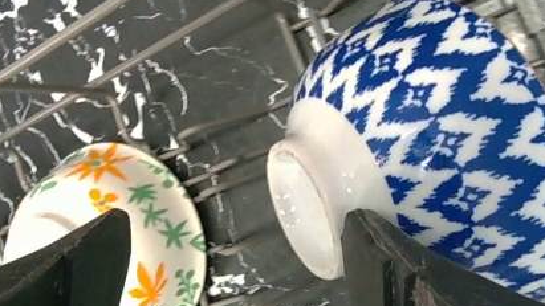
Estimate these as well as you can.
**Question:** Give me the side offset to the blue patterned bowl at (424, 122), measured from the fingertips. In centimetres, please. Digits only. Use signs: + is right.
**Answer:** 5.0

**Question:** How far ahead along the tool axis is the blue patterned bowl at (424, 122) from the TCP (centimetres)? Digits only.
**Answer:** 1.1

